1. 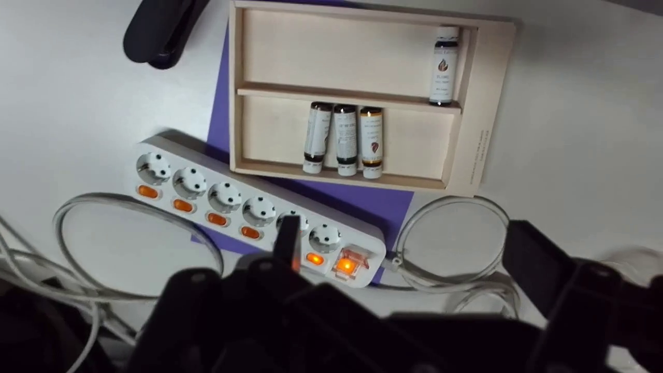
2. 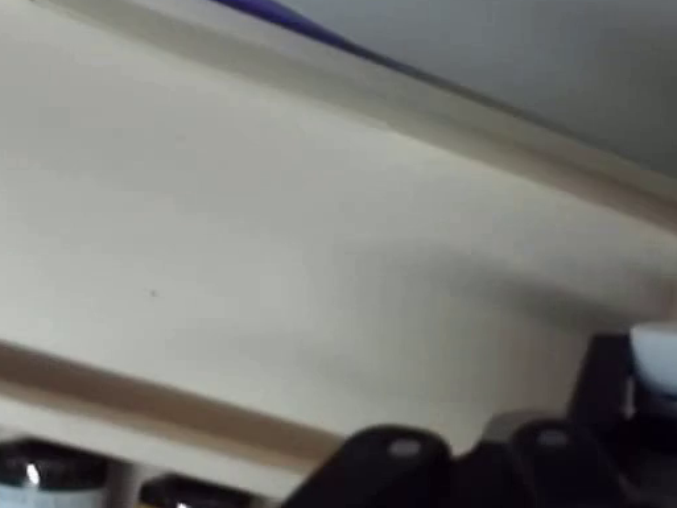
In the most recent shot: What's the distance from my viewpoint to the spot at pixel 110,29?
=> The camera is separated from the spot at pixel 110,29 by 22.3cm.
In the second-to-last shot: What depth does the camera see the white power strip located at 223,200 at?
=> The white power strip located at 223,200 lies at roughly 45.3cm from the camera.
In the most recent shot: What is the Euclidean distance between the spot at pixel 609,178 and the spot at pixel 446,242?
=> The straight-line distance between the spot at pixel 609,178 and the spot at pixel 446,242 is 4.3cm.
